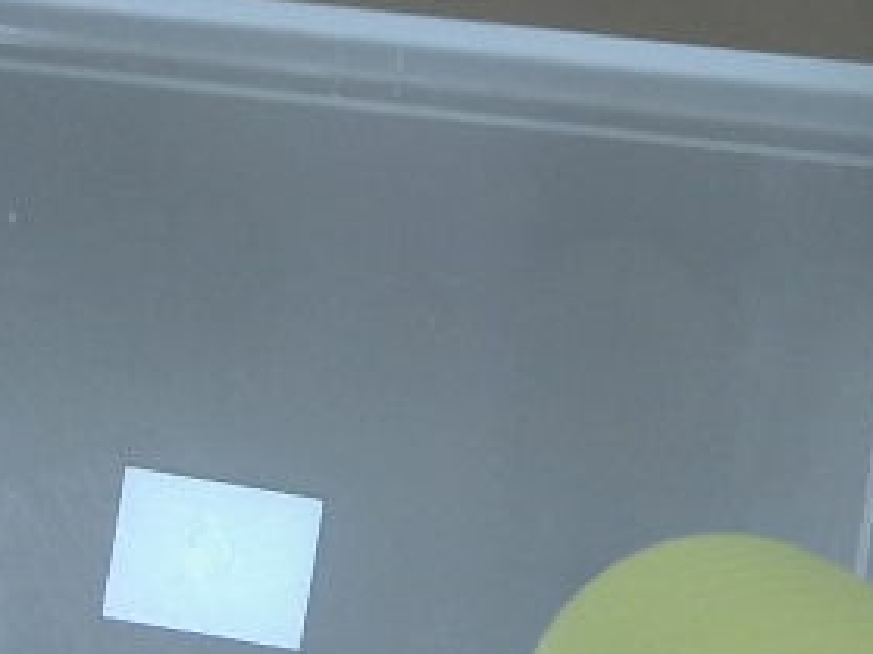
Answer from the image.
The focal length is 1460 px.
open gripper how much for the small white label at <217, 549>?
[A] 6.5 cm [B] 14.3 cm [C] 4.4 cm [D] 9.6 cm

[C]

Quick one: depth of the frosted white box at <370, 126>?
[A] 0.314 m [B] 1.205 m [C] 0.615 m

[A]

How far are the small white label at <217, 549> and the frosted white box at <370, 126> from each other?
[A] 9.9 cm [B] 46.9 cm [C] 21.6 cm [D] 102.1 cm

[A]

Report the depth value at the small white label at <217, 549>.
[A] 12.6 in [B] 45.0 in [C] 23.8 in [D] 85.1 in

[A]

